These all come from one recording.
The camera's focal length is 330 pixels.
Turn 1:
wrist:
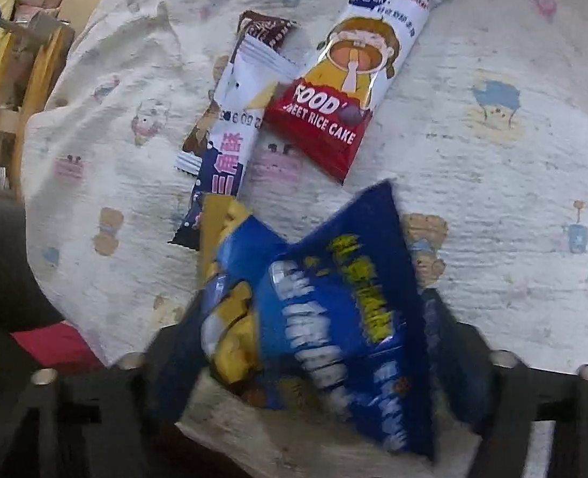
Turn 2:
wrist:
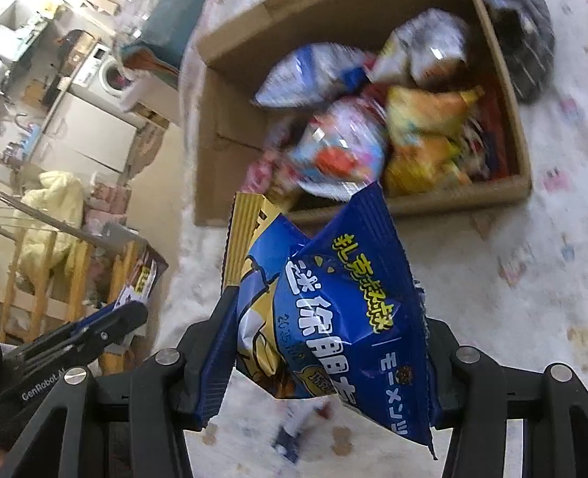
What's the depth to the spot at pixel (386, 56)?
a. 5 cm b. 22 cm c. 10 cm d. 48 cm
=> b.
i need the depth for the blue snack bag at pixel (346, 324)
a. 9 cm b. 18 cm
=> a.
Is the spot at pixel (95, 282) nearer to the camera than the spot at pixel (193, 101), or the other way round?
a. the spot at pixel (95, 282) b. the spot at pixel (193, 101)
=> b.
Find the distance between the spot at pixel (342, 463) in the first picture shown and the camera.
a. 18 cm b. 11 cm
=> b.
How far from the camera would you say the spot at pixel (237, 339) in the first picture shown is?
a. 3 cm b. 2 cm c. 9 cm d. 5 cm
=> c.
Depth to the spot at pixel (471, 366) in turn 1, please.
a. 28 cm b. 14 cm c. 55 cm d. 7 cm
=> d.
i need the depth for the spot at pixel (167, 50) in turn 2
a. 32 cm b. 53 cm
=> b.
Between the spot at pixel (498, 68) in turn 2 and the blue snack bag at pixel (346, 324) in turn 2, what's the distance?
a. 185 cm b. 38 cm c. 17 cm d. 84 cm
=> c.
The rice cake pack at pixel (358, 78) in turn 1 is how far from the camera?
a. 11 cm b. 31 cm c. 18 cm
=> a.
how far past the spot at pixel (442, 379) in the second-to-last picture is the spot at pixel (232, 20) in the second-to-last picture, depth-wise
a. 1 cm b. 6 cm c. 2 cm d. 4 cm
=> b.
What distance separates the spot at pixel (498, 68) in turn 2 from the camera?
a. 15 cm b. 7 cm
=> a.
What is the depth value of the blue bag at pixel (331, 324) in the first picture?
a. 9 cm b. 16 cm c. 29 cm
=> a.
